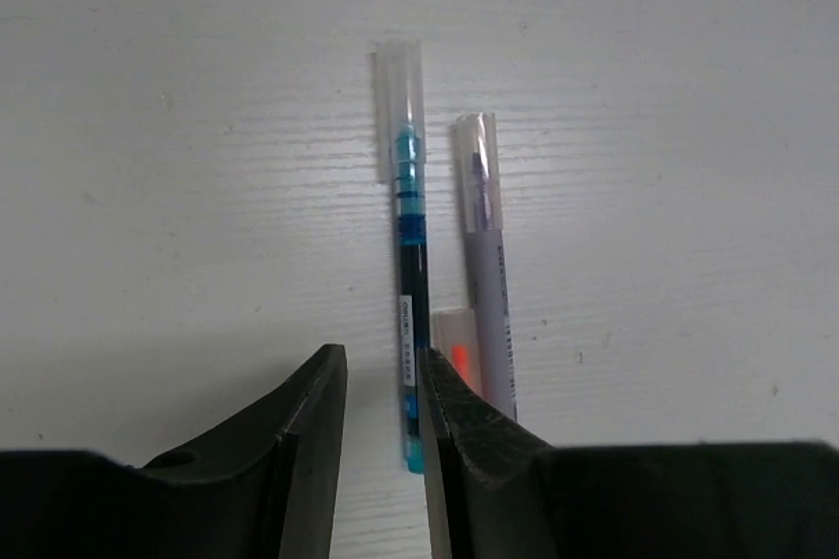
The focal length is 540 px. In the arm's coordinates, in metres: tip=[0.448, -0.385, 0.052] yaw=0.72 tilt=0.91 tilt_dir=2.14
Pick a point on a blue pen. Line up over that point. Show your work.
Blue pen: at (407, 292)
Where the gripper would land: (364, 347)
Error right in the picture ≈ 0.013 m
Error up in the picture ≈ 0.018 m
Picture right, in the arm's axes = (cos(yaw), sin(yaw)) = (cos(0.72), sin(0.72)) = (0.752, 0.659)
Picture up, in the arm's axes = (-sin(yaw), cos(yaw)) = (-0.659, 0.752)
Move = error right × picture right + error up × picture up = 0.013 × (0.752, 0.659) + 0.018 × (-0.659, 0.752) = (-0.002, 0.022) m
Target = tip + move = (0.448, -0.385) + (-0.002, 0.022) = (0.446, -0.363) m
Length of the move = √((-0.002)² + 0.022²) = 0.022 m
Lined up to begin with (within 0.02 m)? 0.022 ≥ 0.02, so no
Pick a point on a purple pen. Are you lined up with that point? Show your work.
Purple pen: at (487, 270)
Where the gripper would land: (364, 347)
Error right in the picture ≈ 0.039 m
Error up in the picture ≈ 0.025 m
Picture right, in the arm's axes = (cos(yaw), sin(yaw)) = (cos(0.72), sin(0.72)) = (0.752, 0.659)
Picture up, in the arm's axes = (-sin(yaw), cos(yaw)) = (-0.659, 0.752)
Move = error right × picture right + error up × picture up = 0.039 × (0.752, 0.659) + 0.025 × (-0.659, 0.752) = (0.013, 0.045) m
Target = tip + move = (0.448, -0.385) + (0.013, 0.045) = (0.461, -0.340) m
Length of the move = √(0.013² + 0.045²) = 0.047 m
Lined up (within 0.02 m)? 0.047 ≥ 0.02, so no
